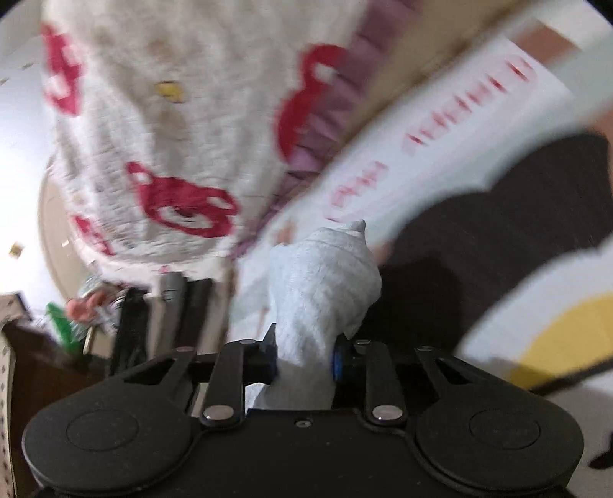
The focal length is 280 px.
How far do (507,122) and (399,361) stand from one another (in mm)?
191

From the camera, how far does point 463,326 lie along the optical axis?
0.474 ft

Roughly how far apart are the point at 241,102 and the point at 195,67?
78mm

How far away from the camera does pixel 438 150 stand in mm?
207

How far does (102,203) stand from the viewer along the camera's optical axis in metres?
0.562

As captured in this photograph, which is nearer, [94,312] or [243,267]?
[243,267]

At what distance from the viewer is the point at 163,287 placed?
1.660 feet

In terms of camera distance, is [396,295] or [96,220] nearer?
[396,295]

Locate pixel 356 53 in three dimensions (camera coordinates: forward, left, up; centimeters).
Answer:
(24.1, -5.7, 22.6)

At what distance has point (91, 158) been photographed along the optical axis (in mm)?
424

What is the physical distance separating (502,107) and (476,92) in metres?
0.039

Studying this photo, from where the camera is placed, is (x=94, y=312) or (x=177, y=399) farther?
(x=94, y=312)

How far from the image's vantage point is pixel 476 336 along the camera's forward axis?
134mm

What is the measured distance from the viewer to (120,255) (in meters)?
0.793

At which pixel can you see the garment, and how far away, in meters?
(326, 291), 0.121 meters

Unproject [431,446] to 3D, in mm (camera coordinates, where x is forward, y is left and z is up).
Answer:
(42, -25, -35)

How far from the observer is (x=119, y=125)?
0.348 metres

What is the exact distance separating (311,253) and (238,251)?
51.6 centimetres
